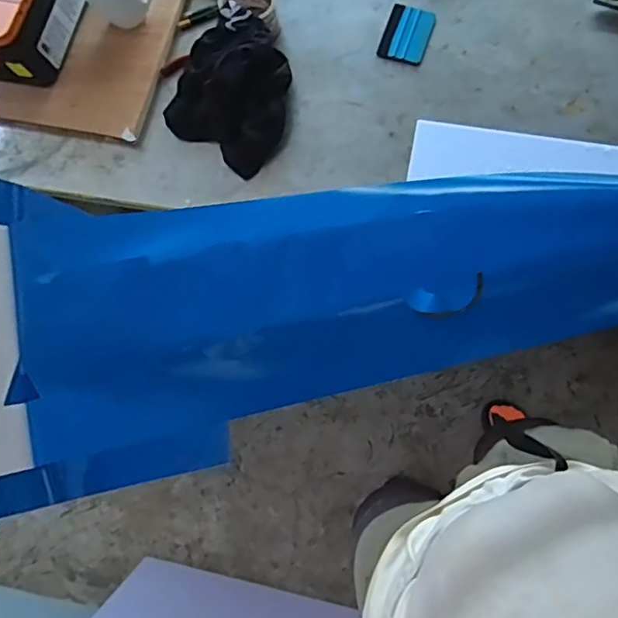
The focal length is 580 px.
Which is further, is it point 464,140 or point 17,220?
point 464,140

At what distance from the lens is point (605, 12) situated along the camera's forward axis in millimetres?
810

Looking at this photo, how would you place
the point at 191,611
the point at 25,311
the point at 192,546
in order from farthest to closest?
the point at 192,546, the point at 191,611, the point at 25,311

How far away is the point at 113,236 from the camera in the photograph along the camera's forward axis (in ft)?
1.283

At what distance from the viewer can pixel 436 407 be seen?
1.473 m

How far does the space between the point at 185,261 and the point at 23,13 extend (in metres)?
0.663

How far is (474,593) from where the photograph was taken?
37.2 centimetres

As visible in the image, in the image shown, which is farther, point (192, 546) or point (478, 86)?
point (192, 546)

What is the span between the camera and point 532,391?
4.709 ft

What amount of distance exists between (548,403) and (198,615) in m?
0.933

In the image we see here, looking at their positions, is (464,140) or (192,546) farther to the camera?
(192,546)

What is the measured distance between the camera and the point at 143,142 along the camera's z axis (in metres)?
0.911

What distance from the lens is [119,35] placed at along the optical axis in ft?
3.047

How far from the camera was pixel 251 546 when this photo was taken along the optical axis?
1.493 metres

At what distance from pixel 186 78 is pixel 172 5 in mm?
151

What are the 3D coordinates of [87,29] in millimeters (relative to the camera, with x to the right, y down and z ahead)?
(-340, -441, 937)

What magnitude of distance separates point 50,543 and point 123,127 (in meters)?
1.149

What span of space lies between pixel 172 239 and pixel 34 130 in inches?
26.09

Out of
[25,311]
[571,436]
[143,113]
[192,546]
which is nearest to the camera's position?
[25,311]

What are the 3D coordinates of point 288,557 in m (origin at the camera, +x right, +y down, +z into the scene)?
(-0.037, 0.594, 1.471)

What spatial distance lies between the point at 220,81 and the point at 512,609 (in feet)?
2.420

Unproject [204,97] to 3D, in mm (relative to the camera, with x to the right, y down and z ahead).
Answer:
(-147, -310, 852)

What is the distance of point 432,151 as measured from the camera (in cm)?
81.4
